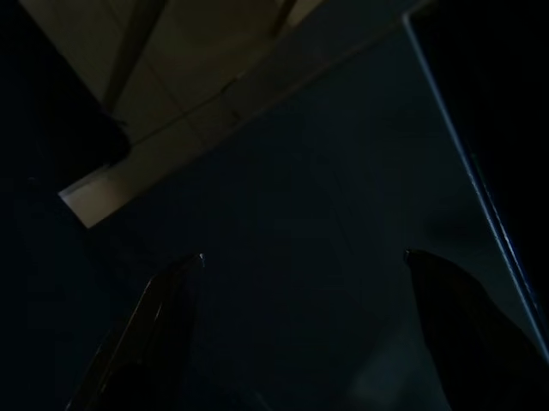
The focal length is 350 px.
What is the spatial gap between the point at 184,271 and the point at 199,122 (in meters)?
0.959

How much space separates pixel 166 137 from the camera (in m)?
0.937

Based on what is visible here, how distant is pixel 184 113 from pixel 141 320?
97.2cm

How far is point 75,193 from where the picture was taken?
0.779 meters

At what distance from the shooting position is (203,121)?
100.3cm

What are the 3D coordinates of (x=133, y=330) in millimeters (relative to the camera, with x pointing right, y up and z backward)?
(-29, -27, -71)

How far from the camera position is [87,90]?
0.832 metres

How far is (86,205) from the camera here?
0.779 metres

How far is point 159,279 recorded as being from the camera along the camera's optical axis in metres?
0.084

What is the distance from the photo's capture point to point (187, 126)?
974 mm

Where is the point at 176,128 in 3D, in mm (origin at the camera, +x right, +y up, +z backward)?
(-273, 201, -954)

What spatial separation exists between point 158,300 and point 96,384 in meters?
0.020

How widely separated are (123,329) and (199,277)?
32 mm

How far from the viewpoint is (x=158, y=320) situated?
0.072 metres

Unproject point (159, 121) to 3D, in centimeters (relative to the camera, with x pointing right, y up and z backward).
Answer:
(-31.2, 21.5, -93.5)

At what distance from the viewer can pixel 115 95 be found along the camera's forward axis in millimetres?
746
